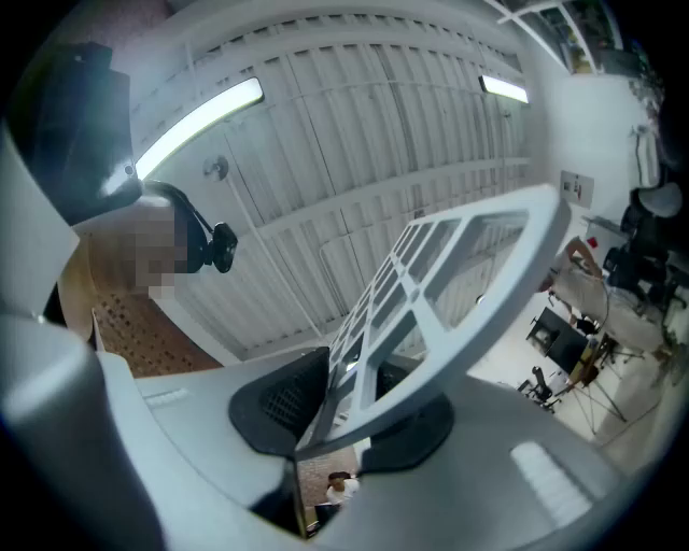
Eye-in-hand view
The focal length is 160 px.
How far off is the white ribbed ceiling at 355,129 from whoever took this picture? A rough figure will do.
Answer:
about 117 centimetres
Pick the farther one: pixel 225,217 or pixel 340,278.
Answer:
pixel 340,278
For the log: distance between the white ribbed ceiling at 355,129 and pixel 345,278? A rough figure will do.
Answer:
about 150 centimetres
Could you tell me how far apart pixel 219,352 and pixel 247,286 really are? A rough figure will do.
Answer:
about 95 centimetres
Can you tell me whether pixel 345,278 or pixel 286,241 is closer to the camera?
Answer:
pixel 286,241
What is the depth value of pixel 219,352? A rough figure will do.
Answer:
about 159 centimetres
Which is more close to camera, pixel 339,302 or pixel 247,286?
Answer:
pixel 247,286
What's the distance between pixel 286,241 and pixel 225,217? A rough figure will do.
Answer:
about 63 centimetres
